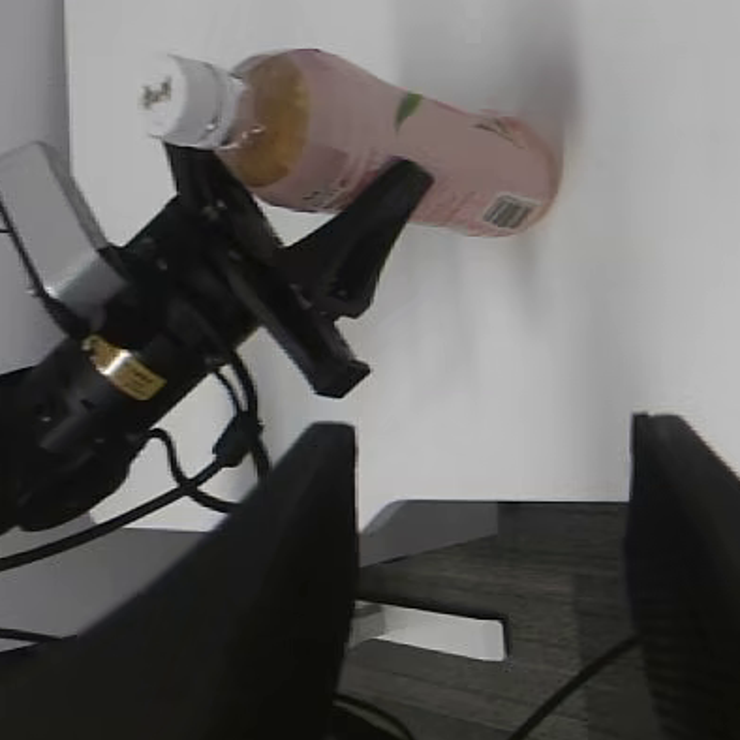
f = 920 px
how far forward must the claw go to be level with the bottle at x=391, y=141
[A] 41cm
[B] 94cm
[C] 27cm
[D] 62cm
C
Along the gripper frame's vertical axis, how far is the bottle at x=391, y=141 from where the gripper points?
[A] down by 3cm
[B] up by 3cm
A
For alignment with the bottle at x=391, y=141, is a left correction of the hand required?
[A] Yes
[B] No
A
